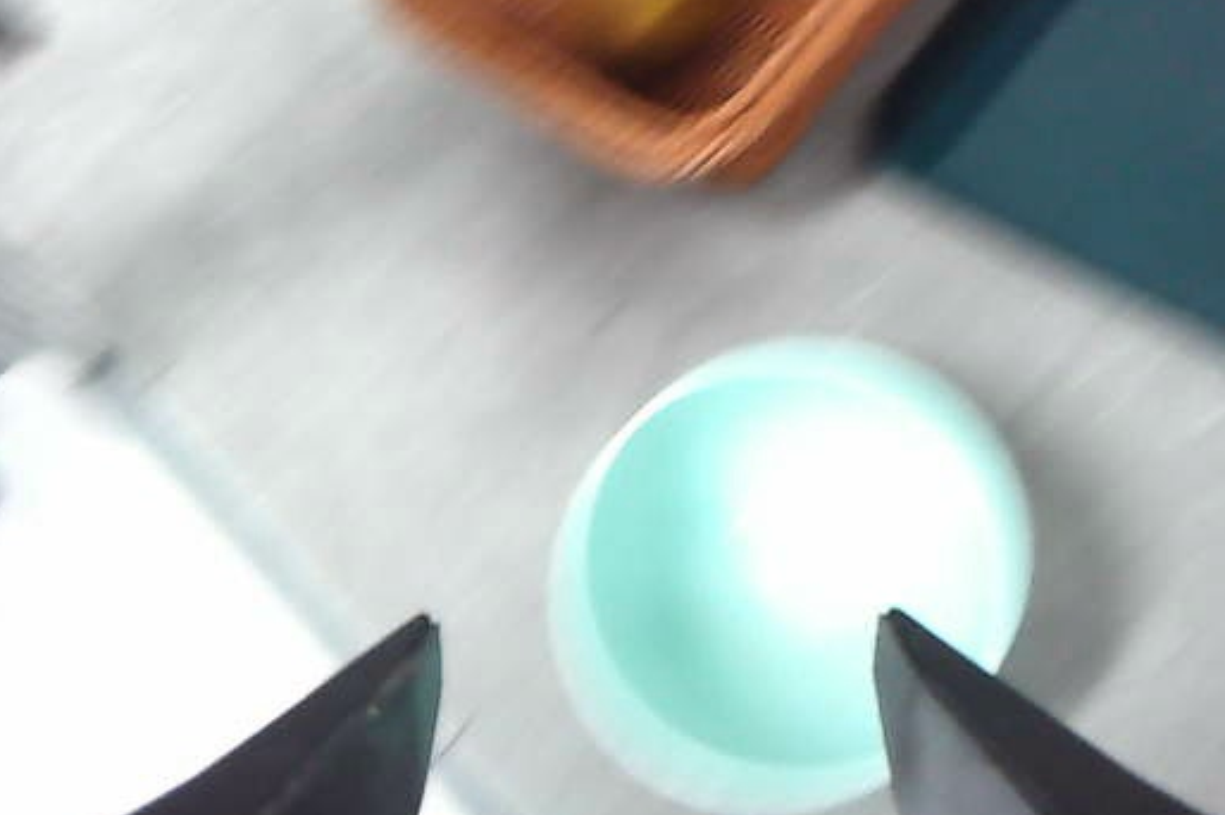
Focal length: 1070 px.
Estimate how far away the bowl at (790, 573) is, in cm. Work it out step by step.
True span ≈ 15.5 cm
Edge pixels: (607, 752), (962, 396)
Span in pixels = sqrt((962 - 607)^2 + (752 - 396)^2) = 503 px
Depth = focal length * true span / span in pixels = 1070 * 15.5 / 503 = 33.0 cm
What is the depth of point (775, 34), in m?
0.406
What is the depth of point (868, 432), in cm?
33.5
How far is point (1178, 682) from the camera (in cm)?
28.2
